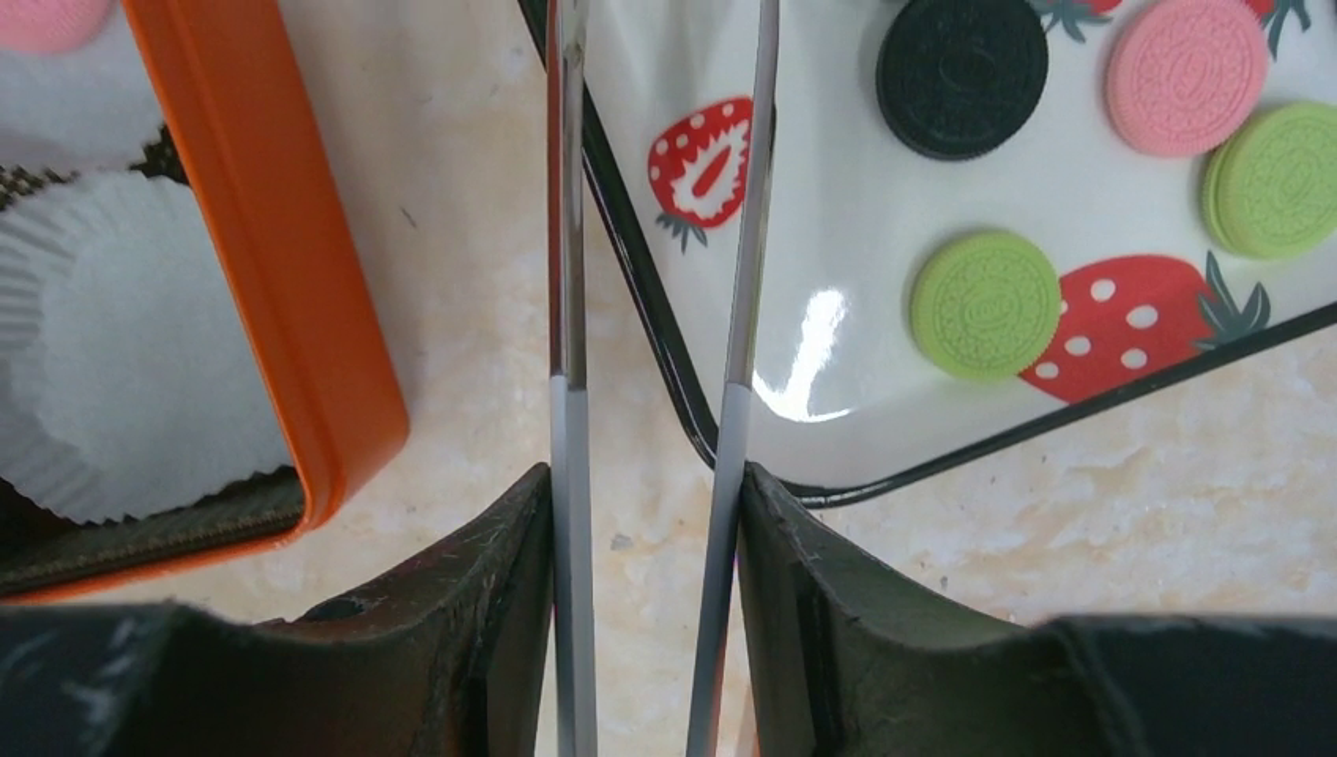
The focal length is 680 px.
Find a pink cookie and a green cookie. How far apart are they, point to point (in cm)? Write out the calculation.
Pink cookie: pixel (1186, 74), depth ≈ 19.2 cm
Green cookie: pixel (986, 300), depth ≈ 20.1 cm
Difference across the image ≈ 8.4 cm
Depth difference = 20.1 − 19.2 = 0.9 cm
Distance = √(difference across the image² + depth difference²) = √(8.4² + 0.9²) = 8.4 cm
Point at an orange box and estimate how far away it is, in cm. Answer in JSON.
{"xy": [215, 51], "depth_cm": 14.7}
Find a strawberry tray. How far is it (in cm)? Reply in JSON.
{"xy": [871, 421], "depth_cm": 21.5}
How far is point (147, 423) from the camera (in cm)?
19.8
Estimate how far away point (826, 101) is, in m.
0.193
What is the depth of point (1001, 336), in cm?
20.3
